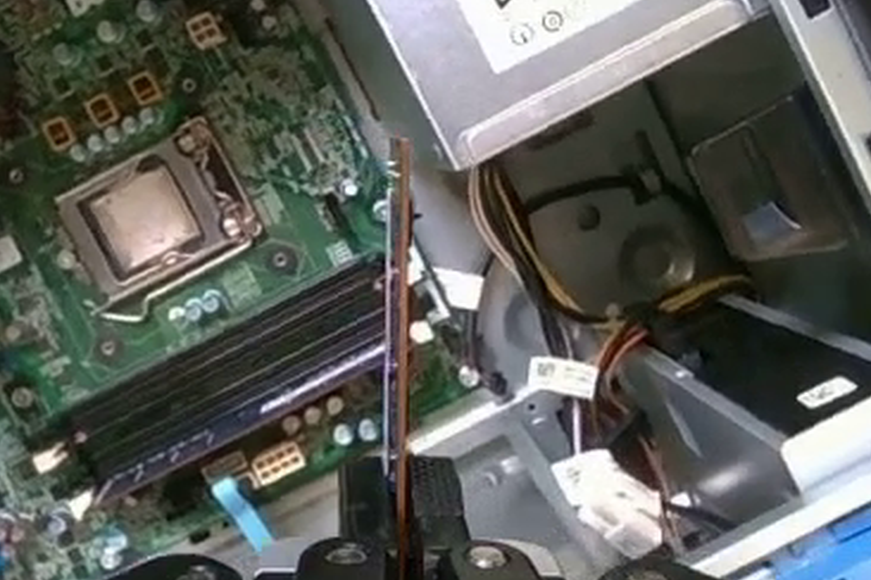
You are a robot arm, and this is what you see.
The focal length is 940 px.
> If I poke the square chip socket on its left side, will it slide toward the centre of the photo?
Yes.
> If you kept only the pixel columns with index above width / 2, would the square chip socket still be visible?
No.
